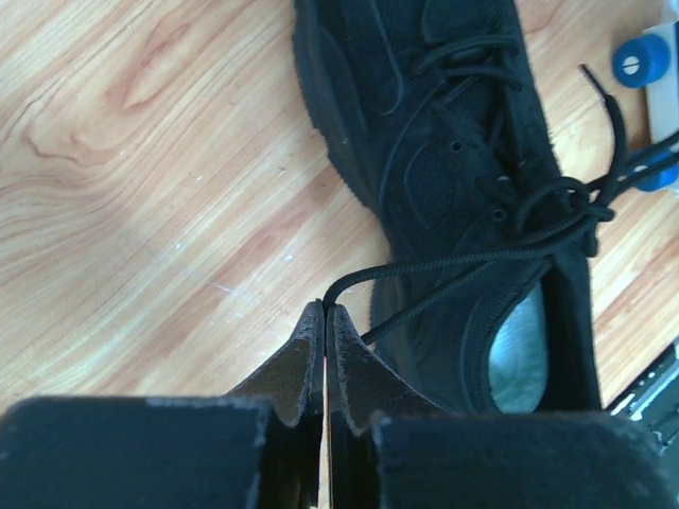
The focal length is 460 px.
Input: Along the viewing direction, how far away is the spot at pixel (430, 208) in centimetres? No need to be exact.
Output: 18 centimeters.
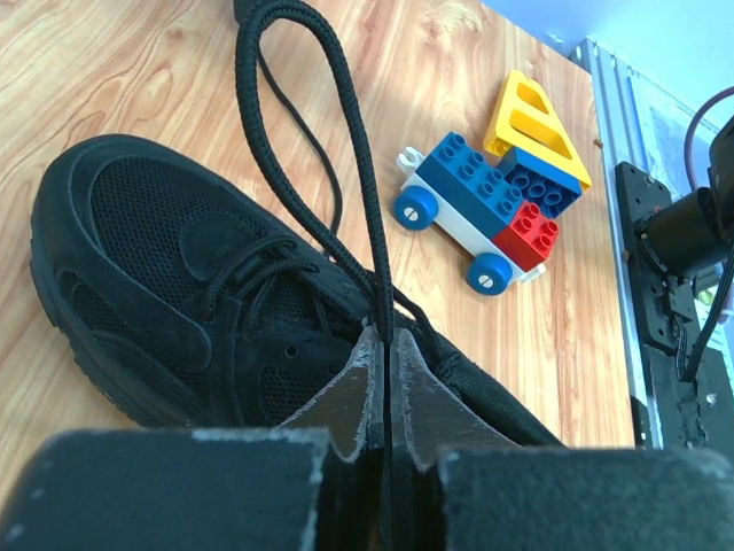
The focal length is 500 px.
Input: Along the viewing direction, how far away is the spot at pixel (674, 254) in centimetres? No need to be exact.
Output: 40 centimeters.
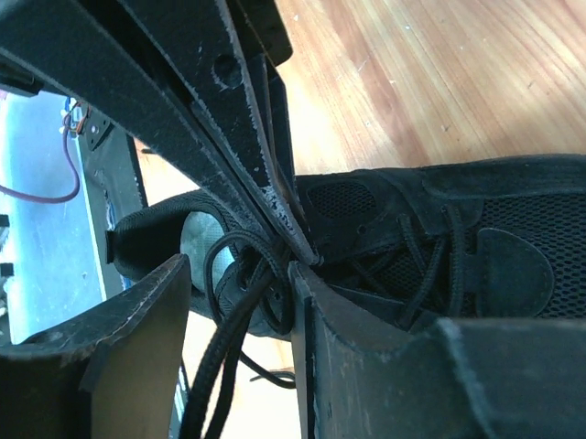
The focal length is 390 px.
Input: Along the viewing direction, how far away is the spot at pixel (338, 49) in centimetres? No need to be exact.
Output: 26 centimeters.
